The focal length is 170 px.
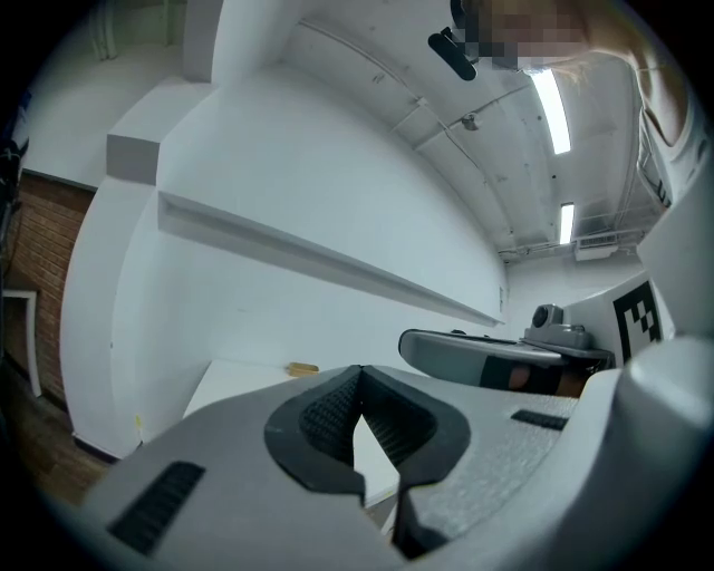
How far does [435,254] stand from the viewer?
5.171 ft

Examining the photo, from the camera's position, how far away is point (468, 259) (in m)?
2.077

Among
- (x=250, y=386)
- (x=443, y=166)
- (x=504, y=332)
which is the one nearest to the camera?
(x=250, y=386)

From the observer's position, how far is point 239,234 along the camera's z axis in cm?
80.9

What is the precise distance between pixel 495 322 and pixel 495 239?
182.2cm

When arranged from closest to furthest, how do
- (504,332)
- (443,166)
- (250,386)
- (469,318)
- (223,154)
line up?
1. (250,386)
2. (223,154)
3. (443,166)
4. (469,318)
5. (504,332)

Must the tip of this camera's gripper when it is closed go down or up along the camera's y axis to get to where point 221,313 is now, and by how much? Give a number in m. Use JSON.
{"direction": "down", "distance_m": 0.105}

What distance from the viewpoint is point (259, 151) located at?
73.2 centimetres

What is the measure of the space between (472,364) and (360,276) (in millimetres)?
1165

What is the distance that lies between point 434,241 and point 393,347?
1.106 metres

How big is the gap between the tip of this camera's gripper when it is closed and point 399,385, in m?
0.034

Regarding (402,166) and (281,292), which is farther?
(402,166)

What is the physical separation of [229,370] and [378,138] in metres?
2.090

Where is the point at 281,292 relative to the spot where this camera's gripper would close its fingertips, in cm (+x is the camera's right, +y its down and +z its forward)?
(-44.8, -0.1, 81.1)

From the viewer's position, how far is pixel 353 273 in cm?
120.1

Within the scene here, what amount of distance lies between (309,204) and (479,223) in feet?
10.276

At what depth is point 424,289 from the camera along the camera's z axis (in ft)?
4.858

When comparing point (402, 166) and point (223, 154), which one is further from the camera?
point (402, 166)

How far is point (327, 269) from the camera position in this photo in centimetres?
109.3

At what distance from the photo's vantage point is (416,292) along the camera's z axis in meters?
1.573

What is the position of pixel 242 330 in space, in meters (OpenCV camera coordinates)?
(-0.618, 0.253, 0.785)

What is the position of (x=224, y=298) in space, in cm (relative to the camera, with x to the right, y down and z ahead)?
(-69.9, 7.7, 75.0)

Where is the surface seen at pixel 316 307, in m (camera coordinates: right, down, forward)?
(-0.261, 0.148, 1.029)

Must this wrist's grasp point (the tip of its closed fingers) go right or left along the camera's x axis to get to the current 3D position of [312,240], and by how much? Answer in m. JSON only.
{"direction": "left", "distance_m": 0.255}

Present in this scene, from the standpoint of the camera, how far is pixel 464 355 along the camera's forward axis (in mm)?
81

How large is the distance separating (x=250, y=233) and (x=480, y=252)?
311.3 cm

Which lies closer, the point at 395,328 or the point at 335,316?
the point at 335,316
